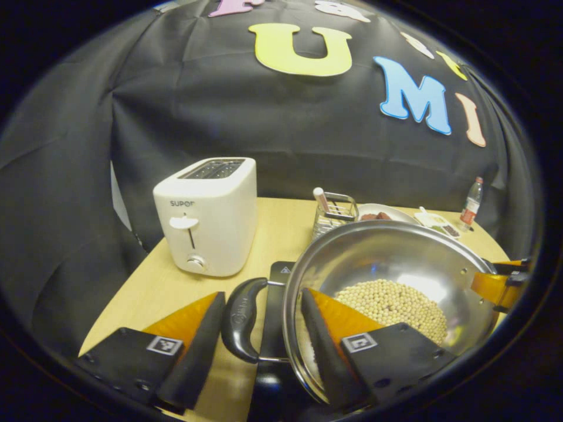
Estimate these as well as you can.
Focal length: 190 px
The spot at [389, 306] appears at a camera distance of 18.4 centimeters.
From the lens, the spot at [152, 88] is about 38.4 centimeters away.
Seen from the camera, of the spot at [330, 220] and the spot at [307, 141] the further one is the spot at [307, 141].
